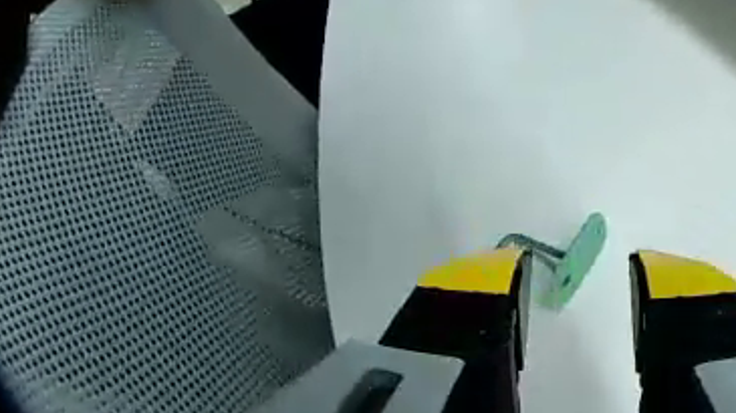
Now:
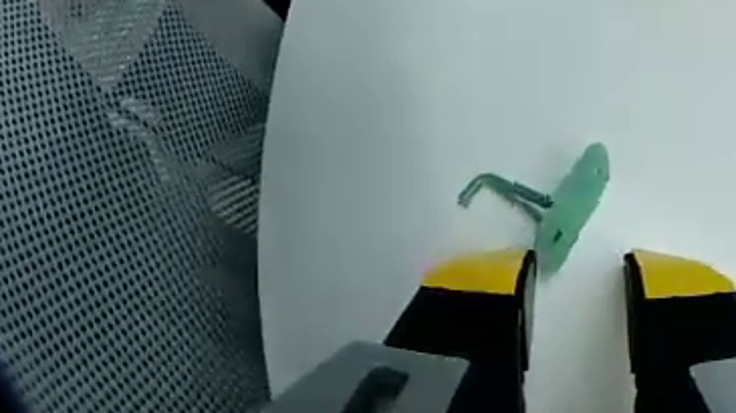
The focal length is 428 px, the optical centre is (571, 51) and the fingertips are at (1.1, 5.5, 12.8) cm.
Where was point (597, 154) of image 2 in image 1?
[597, 220]
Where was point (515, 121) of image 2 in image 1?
[528, 192]
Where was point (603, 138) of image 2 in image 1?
[602, 205]
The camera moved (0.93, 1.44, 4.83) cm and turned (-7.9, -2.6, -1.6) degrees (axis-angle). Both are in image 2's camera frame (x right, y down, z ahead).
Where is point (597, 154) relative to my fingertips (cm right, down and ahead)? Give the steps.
Same point in image 1: (597, 220)
Lens distortion: too large to triangulate
Depth by eye ≈ 13.5 cm
Right of the camera = (x − centre x) × depth ÷ focal length = (597 − 571) × 13.5 ÷ 428 = 0.8 cm
Down from the camera = (y − centre y) × depth ÷ focal length = (154 − 51) × 13.5 ÷ 428 = 3.2 cm
Offset = (right, down, depth) − fingertips = (0.8, 3.2, 13.5) − (1.1, 5.5, 12.8) = (-0.3, -2.3, 0.7) cm
Would closing now pinch that exact spot? no
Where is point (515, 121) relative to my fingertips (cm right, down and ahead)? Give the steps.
Same point in image 1: (528, 192)
Lens distortion: small
Without the rotation = (528, 192) rotated by (7.9, 2.6, 1.6) degrees = (546, 128)
Disparity in x = 546 − 515 = 31 px
Pixels from centre = 546 − 571 = -25 px
Depth = (focal length × move right − pixels from centre × move ahead) ÷ disparity = (428 × 0.93 − (-25) × 4.83) ÷ 31 = (398.04 − (-120.75)) ÷ 31 = 518.79 ÷ 31 = 16.7 cm
Right of the camera = (x − centre x) × depth ÷ focal length = (515 − 571) × 16.7 ÷ 428 = -2.2 cm
Down from the camera = (y − centre y) × depth ÷ focal length = (121 − 51) × 16.7 ÷ 428 = 2.7 cm
Offset = (right, down, depth) − fingertips = (-2.2, 2.7, 16.7) − (1.1, 5.5, 12.8) = (-3.3, -2.8, 3.9) cm
Would closing now pinch that exact spot? no
